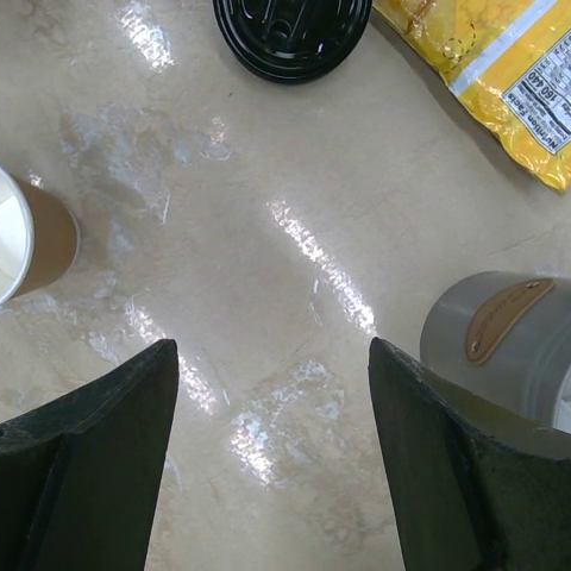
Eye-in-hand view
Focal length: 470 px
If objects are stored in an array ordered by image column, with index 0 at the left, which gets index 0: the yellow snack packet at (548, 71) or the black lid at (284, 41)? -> the black lid
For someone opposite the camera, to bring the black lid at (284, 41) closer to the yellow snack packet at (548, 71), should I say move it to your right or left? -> left
